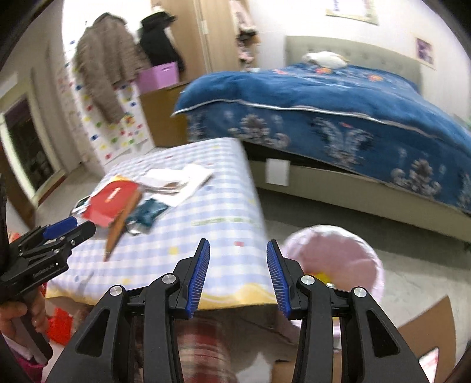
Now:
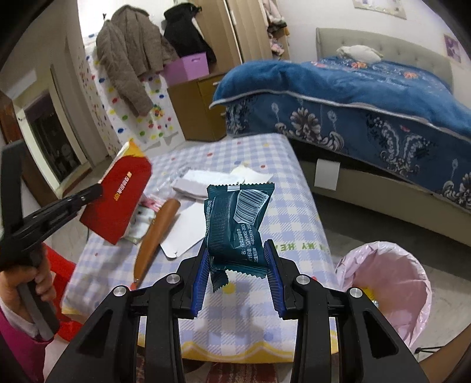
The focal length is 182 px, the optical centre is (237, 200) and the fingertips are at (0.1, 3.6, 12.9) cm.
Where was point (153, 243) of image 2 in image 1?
[120, 226]
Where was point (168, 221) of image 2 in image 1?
[133, 209]
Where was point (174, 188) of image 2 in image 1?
[138, 183]
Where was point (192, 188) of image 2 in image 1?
[151, 182]
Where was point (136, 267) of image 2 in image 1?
[107, 245]
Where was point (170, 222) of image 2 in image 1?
[135, 209]
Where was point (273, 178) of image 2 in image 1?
[217, 172]
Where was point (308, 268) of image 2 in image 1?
[234, 235]
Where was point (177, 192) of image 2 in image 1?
[141, 186]
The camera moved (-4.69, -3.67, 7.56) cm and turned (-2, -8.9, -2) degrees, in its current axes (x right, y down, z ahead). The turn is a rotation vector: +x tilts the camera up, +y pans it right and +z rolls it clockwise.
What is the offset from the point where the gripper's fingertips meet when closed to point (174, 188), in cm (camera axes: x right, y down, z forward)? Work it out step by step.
Match in image 1: (138, 183)
Lens distortion: too large to triangulate
Depth by eye ≈ 33.1 cm
Right of the camera ≈ -12.1 cm
Down from the camera ≈ -2.3 cm
Offset = (right, down, depth) - fingertips = (-12.1, -2.3, 33.1) - (0.1, 3.6, 12.9) = (-12.2, -5.9, 20.2) cm
Is that point where the fingertips would close? no
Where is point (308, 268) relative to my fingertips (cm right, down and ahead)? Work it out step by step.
Match in image 1: (234, 235)
Lens distortion: too large to triangulate
Depth by eye ≈ 19.1 cm
Right of the camera ≈ 8.2 cm
Down from the camera ≈ 8.0 cm
Offset = (right, down, depth) - fingertips = (8.2, 8.0, 19.1) - (0.1, 3.6, 12.9) = (8.1, 4.4, 6.2) cm
Is that point where the fingertips would close? no
